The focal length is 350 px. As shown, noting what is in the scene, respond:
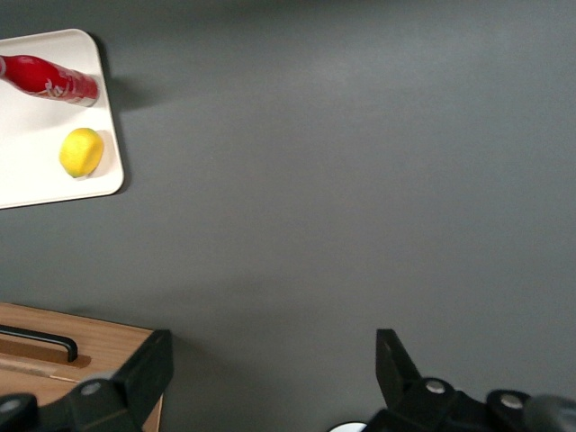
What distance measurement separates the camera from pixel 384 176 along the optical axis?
56.7 centimetres

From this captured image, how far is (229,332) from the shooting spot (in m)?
0.62

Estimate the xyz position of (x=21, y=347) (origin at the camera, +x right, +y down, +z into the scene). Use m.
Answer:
(-0.404, 0.196, 0.512)

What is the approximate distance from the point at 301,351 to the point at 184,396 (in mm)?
240

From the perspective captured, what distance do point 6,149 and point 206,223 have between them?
0.35m

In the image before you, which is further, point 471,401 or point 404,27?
point 404,27

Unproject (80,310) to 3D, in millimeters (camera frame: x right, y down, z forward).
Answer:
(-384, 172, 624)

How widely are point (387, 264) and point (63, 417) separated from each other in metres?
0.55

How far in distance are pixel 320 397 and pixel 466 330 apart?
28.8cm

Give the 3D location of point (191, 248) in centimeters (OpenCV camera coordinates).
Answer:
(-17.4, 5.6, 59.8)

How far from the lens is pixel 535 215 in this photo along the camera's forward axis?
22.32 inches

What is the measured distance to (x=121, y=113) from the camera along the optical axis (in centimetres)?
56.3

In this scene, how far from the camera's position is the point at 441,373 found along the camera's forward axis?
620 mm

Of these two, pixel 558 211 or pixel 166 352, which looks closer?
pixel 166 352

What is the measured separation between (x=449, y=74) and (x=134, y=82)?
0.50 metres

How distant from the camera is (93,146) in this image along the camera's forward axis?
547 mm

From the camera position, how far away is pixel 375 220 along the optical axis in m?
0.58

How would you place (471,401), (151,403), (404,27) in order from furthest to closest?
(404,27) → (151,403) → (471,401)

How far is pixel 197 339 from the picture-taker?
0.63 meters

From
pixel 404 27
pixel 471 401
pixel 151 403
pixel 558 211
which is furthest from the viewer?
pixel 558 211

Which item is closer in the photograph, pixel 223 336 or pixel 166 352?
pixel 166 352

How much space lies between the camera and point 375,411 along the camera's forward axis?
0.64 metres

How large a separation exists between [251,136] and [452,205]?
0.35m
